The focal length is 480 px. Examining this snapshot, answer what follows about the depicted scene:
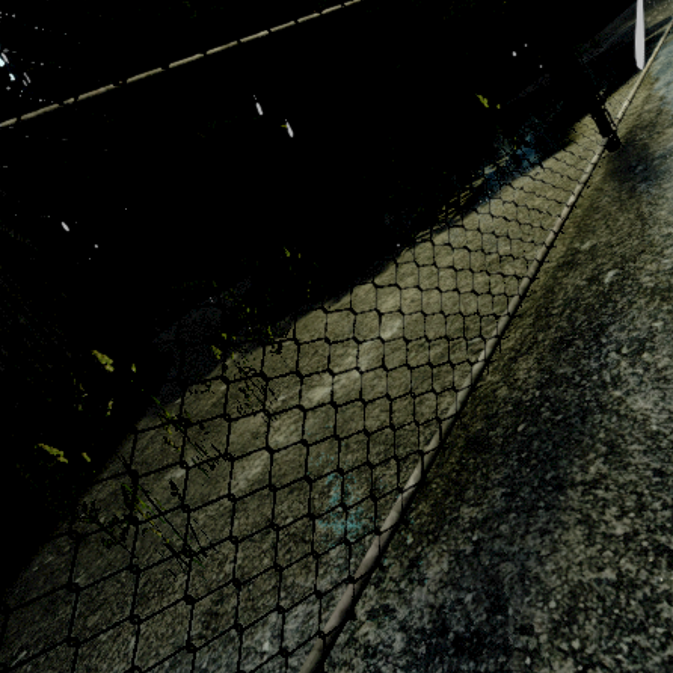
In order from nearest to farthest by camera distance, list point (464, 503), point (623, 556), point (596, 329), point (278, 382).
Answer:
point (623, 556), point (464, 503), point (596, 329), point (278, 382)

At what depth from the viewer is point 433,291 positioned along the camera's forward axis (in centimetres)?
320

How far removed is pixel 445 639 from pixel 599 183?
112 inches

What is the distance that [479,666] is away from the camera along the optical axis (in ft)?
3.59

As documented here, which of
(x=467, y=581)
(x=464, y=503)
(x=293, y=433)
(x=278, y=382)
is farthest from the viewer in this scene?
(x=278, y=382)

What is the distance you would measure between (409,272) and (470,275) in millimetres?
922

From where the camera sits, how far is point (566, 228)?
2739mm

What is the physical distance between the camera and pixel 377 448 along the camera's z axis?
205 cm

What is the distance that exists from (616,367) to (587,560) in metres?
0.69

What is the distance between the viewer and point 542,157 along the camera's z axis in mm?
4413

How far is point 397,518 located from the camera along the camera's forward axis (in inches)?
57.7

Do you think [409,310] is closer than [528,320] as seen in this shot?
No

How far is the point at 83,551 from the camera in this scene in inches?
124

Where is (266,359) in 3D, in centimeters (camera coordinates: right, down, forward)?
(-63, 20, 438)

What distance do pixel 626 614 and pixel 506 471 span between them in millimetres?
510

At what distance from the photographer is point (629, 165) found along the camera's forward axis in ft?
9.68

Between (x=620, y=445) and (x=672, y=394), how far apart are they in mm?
223

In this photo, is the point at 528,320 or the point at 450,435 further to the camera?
the point at 528,320

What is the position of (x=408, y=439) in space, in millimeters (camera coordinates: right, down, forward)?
(288, 409, 1966)

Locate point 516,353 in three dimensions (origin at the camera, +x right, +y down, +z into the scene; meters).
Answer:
(0.74, 0.07, 2.00)

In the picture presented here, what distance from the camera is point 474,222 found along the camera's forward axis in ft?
13.1

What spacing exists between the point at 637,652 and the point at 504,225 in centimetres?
292
